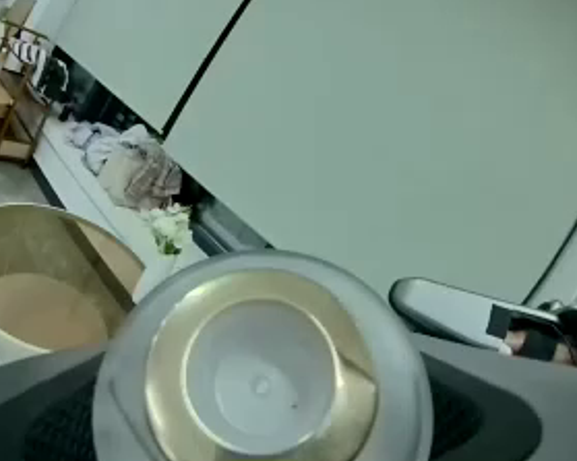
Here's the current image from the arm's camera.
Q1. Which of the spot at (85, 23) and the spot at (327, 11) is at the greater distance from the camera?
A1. The spot at (85, 23) is further.

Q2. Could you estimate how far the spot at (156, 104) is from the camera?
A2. It's roughly 5.1 feet from the lens.

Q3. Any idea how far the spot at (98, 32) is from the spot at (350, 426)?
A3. About 8.5 feet apart.

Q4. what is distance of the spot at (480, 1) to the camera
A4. Roughly 3.3 feet from the viewpoint.

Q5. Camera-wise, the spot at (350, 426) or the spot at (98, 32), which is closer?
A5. It looks like the spot at (350, 426) is nearer.

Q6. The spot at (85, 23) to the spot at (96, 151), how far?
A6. Roughly 4.4 feet in a straight line.

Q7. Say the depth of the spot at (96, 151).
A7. Maybe 4.6 feet.

